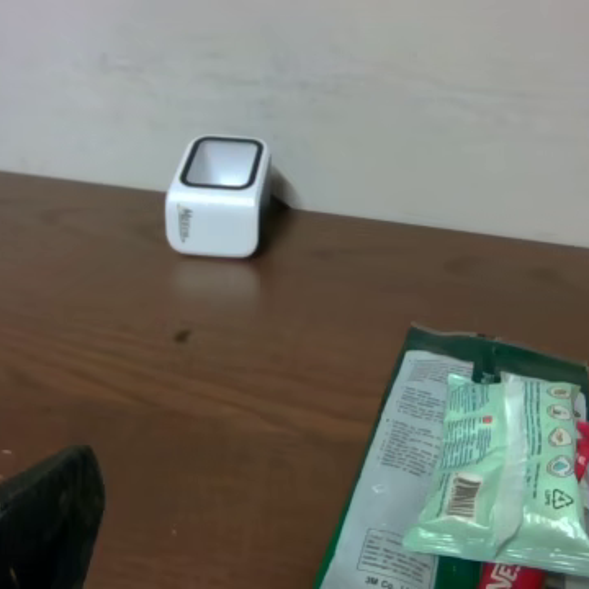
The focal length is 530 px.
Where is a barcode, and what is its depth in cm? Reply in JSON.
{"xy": [460, 508], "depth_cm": 25.4}
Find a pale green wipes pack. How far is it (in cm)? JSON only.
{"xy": [501, 516], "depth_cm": 24.5}
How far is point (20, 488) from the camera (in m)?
0.075
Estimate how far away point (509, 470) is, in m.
0.265
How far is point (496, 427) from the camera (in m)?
0.297
